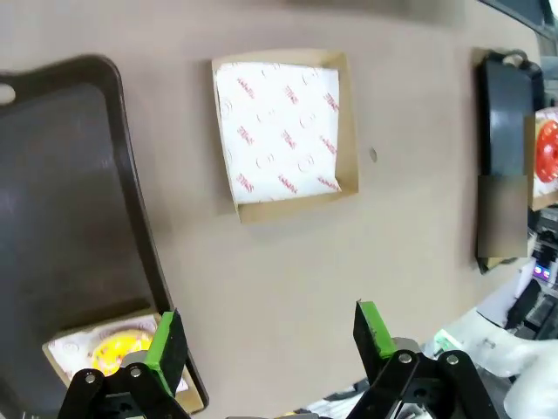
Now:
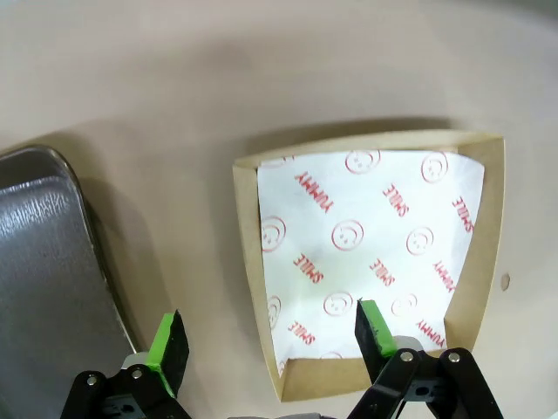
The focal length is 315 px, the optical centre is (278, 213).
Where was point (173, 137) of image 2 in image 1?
[167, 59]
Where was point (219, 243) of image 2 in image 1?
[192, 121]
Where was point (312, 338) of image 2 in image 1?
[252, 187]
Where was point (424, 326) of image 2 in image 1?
[323, 181]
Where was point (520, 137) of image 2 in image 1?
[363, 63]
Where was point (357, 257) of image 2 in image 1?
[273, 128]
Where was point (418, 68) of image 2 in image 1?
[298, 27]
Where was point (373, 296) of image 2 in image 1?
[285, 155]
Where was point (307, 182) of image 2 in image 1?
[242, 82]
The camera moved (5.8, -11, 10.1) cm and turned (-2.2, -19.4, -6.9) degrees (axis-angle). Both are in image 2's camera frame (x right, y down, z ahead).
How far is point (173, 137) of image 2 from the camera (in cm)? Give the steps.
Same point in image 1: (167, 59)
Lens distortion: too large to triangulate
Depth ≈ 14.8 cm
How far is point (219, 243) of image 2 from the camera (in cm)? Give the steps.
Same point in image 1: (192, 121)
Lens distortion: small
Without the rotation = (192, 121) rotated by (2.2, 19.4, 6.9) degrees = (312, 107)
Shift in y = 107 - 243 = -136 px
Pixels from centre = 107 - 213 = -106 px
Depth = (focal length · move down - pixels from centre · move ahead) / shift = (315 · (-11) - (-106) · 10.1) / (-136) = (-3465 - (-1070.6)) / (-136) = -2394.4 / (-136) = 17.6 cm
